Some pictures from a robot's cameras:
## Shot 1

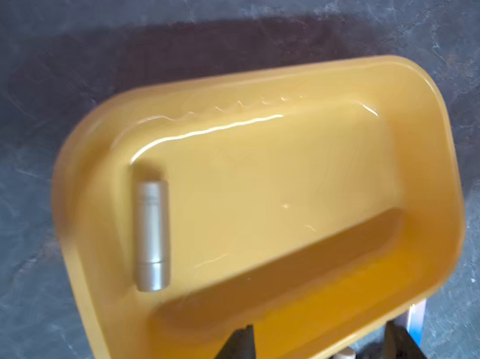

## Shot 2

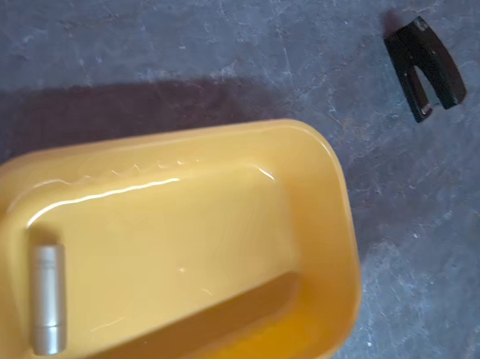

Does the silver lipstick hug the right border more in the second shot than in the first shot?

No

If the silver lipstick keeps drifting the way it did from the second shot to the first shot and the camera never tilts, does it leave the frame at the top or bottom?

Top

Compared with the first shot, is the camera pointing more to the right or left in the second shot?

Right

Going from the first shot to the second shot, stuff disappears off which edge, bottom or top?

Bottom

